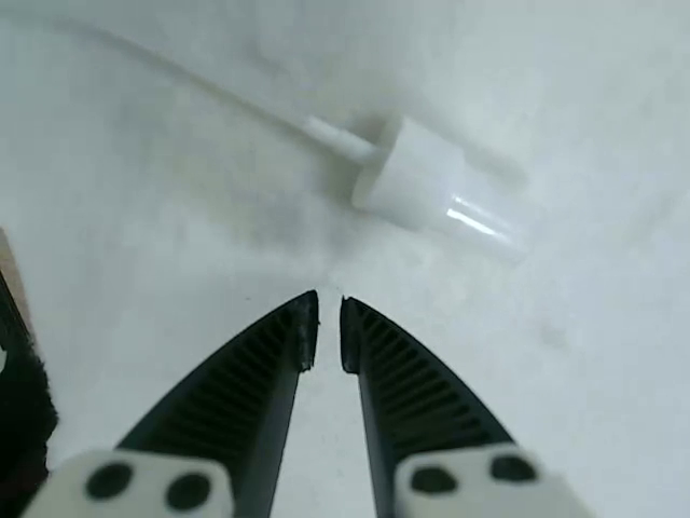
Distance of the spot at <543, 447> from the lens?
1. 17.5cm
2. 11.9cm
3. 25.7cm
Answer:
1
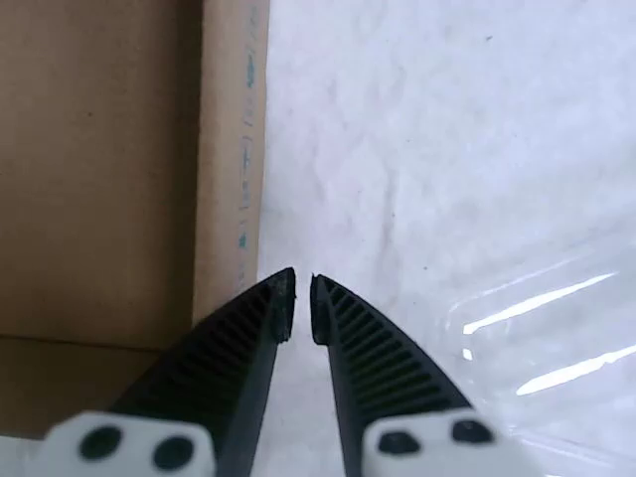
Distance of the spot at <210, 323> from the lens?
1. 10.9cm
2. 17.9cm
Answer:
1
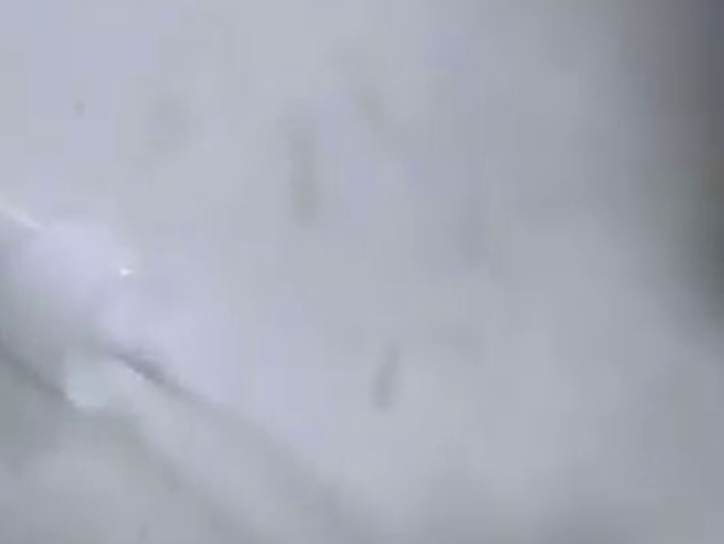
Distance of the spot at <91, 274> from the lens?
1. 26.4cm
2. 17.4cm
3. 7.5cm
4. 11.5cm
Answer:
2
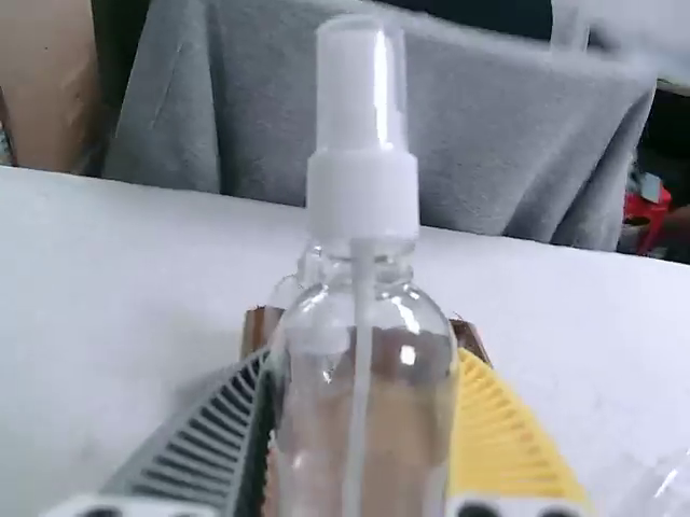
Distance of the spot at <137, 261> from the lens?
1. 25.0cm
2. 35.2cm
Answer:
2
